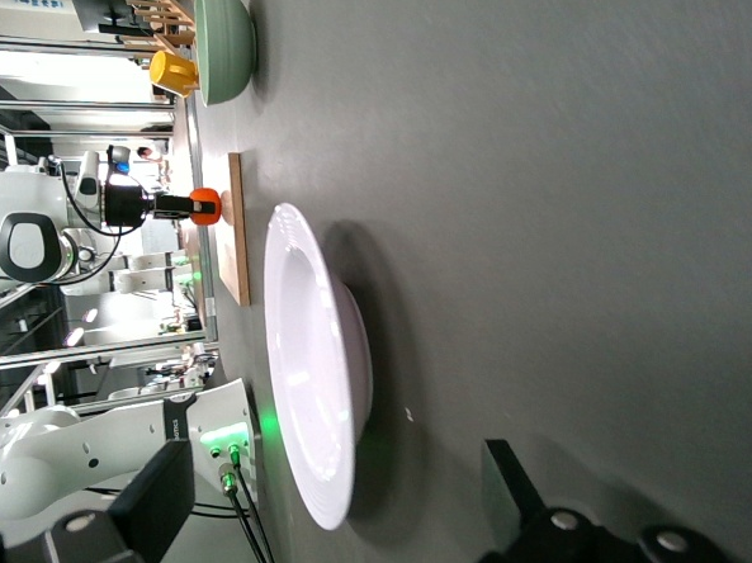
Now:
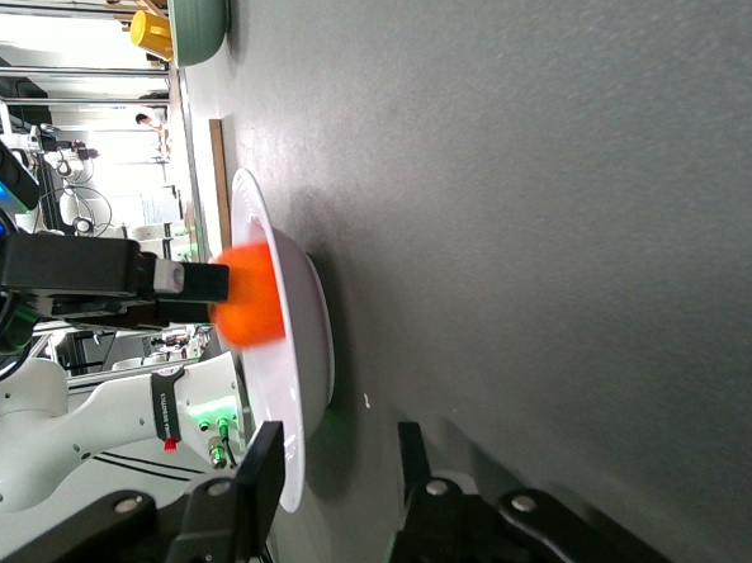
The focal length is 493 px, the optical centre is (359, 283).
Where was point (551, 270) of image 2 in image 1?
[610, 289]
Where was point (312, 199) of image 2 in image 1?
[350, 230]
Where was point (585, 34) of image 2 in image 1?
[640, 99]
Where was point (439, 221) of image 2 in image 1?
[495, 248]
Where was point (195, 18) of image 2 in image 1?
[225, 60]
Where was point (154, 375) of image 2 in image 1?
[166, 402]
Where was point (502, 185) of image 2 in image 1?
[562, 218]
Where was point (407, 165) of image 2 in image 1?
[461, 199]
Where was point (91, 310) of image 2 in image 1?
moved
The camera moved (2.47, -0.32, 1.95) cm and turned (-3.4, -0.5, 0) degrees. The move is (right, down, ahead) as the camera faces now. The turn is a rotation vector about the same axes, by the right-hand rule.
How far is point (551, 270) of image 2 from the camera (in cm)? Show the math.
Same point in image 1: (610, 289)
Lens distortion: small
Without the rotation = (610, 289) rotated by (3.4, 0.5, 0) degrees = (616, 260)
Parallax in x = 616 - 551 = 65 px
Pixels from centre = 616 - 359 = 257 px
Depth = (focal length · move right - pixels from centre · move ahead) / parallax = (493 · 2.47 - 257 · 1.95) / 65 = (1217.71 - 501.15) / 65 = 716.56 / 65 = 11.0 cm
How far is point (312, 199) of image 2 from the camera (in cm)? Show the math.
Same point in image 1: (350, 230)
Lens distortion: small
Without the rotation = (350, 230) rotated by (3.4, 0.5, 0) degrees = (354, 200)
Parallax in x = 354 - 312 = 42 px
Pixels from centre = 354 - 359 = -5 px
Depth = (focal length · move right - pixels from centre · move ahead) / parallax = (493 · 2.47 - (-5) · 1.95) / 42 = (1217.71 - (-9.75)) / 42 = 1227.46 / 42 = 29.2 cm
